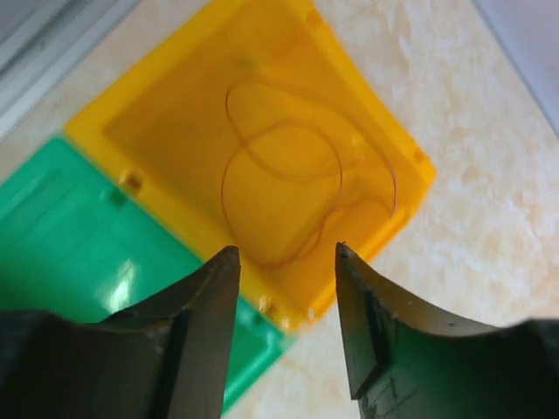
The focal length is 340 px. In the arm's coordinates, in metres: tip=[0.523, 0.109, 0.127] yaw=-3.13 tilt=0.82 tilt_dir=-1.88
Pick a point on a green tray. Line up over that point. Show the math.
Green tray: at (84, 255)
Where the gripper would land: (243, 224)
Offset right in the image ≈ -0.102 m
Offset up in the image ≈ -0.016 m
Image right, in the arm's axes = (cos(yaw), sin(yaw)) = (cos(-3.13), sin(-3.13)) = (-1.000, -0.012)
Image up, in the arm's axes = (-sin(yaw), cos(yaw)) = (0.012, -1.000)
Move = offset right × image right + offset up × image up = -0.102 × (-1.000, -0.012) + (-0.016) × (0.012, -1.000) = (0.102, 0.017) m
Target = tip + move = (0.523, 0.109) + (0.102, 0.017) = (0.625, 0.126) m
Length of the move = √(0.102² + 0.017²) = 0.103 m
Lined up before the move (within 0.02 m)? 0.103 ≥ 0.02, so no
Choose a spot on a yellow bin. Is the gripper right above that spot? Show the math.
Yellow bin: at (245, 133)
Where the gripper would land: (243, 224)
Offset right in the image ≈ 0.003 m
Offset up in the image ≈ 0.063 m
Image right, in the arm's axes = (cos(yaw), sin(yaw)) = (cos(-3.13), sin(-3.13)) = (-1.000, -0.012)
Image up, in the arm's axes = (-sin(yaw), cos(yaw)) = (0.012, -1.000)
Move = offset right × image right + offset up × image up = 0.003 × (-1.000, -0.012) + 0.063 × (0.012, -1.000) = (-0.002, -0.063) m
Target = tip + move = (0.523, 0.109) + (-0.002, -0.063) = (0.521, 0.046) m
Length of the move = √((-0.002)² + (-0.063)²) = 0.063 m
Lined up (within 0.02 m)? 0.063 ≥ 0.02, so no
